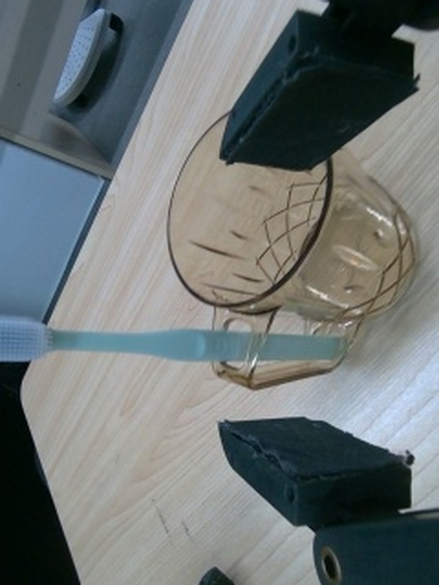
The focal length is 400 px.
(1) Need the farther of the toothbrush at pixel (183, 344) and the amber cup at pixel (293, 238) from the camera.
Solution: The amber cup is further.
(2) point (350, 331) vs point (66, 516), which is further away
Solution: Point (66, 516) is farther.
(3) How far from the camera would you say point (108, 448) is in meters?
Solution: Around 0.357 m.
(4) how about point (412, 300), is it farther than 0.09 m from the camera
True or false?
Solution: true
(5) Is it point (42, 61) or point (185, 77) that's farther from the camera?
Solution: Point (42, 61) is the farther one.
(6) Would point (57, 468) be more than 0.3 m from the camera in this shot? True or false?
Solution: true
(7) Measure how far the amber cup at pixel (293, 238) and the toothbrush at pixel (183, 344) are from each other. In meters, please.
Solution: It's about 0.121 m.
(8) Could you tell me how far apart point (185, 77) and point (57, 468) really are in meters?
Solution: roughly 0.410 m
